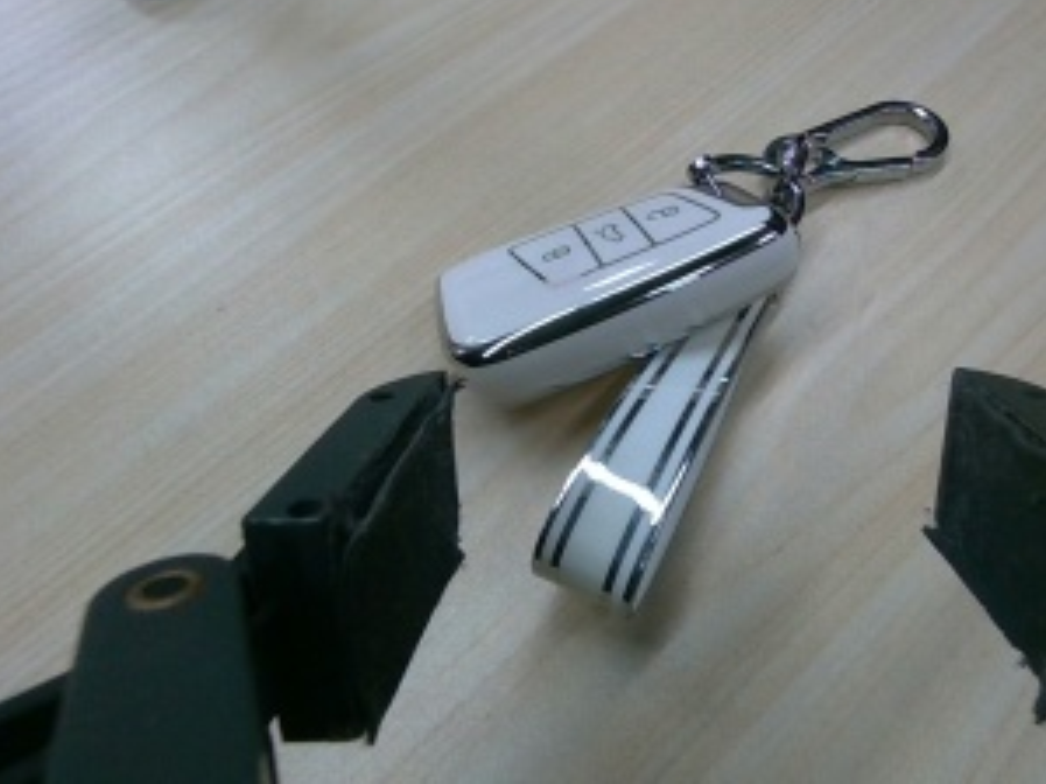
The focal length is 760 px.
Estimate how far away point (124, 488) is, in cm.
14.7
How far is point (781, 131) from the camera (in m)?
0.185
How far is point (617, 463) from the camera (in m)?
0.121
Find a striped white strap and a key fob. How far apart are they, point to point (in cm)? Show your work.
Striped white strap: pixel (627, 491), depth ~ 11.9 cm
Key fob: pixel (564, 302), depth ~ 13.0 cm
Offset in the image plane ~ 3.2 cm
Depth offset = 13.0 - 11.9 = 1.1 cm
Distance = sqrt(offset in the image plane**2 + depth offset**2) = sqrt(3.2**2 + 1.1**2) = 3.4 cm
